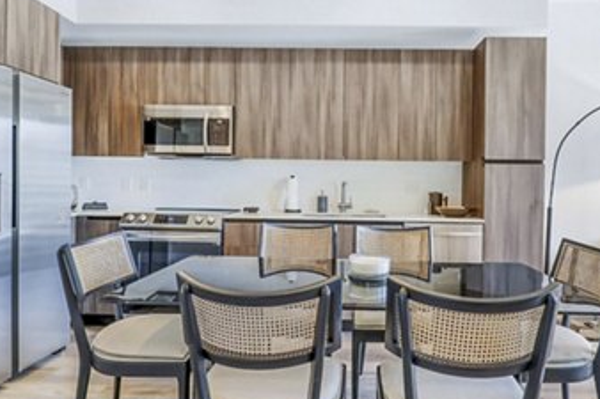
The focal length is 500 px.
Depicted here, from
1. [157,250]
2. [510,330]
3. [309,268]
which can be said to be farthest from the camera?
[157,250]

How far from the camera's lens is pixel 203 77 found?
4.39 metres

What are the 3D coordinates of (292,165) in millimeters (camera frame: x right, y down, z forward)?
(-60, -319, 4666)

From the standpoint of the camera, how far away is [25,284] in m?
3.08

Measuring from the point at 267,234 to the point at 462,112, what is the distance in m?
2.22

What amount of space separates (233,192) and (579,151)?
10.4ft

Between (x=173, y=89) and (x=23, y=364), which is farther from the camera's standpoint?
(x=173, y=89)

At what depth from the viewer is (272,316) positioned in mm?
1471

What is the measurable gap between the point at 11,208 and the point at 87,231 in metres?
1.24

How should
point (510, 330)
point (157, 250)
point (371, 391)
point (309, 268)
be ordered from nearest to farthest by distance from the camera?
1. point (510, 330)
2. point (309, 268)
3. point (371, 391)
4. point (157, 250)

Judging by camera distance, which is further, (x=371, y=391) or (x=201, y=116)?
(x=201, y=116)

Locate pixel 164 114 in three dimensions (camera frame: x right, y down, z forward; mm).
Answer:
(-1126, -722, 4285)

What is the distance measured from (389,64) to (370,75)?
7.5 inches

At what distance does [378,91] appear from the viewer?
427 cm

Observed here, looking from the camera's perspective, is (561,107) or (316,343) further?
(561,107)

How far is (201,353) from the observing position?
1.54 metres

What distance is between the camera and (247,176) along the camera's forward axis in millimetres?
4687

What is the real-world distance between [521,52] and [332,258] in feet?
7.63

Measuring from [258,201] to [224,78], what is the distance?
44.8 inches

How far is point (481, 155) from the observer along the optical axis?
12.7 feet

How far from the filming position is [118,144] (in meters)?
4.49

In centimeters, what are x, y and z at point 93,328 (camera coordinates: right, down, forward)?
(-158, 100, 404)

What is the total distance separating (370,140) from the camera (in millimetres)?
4296
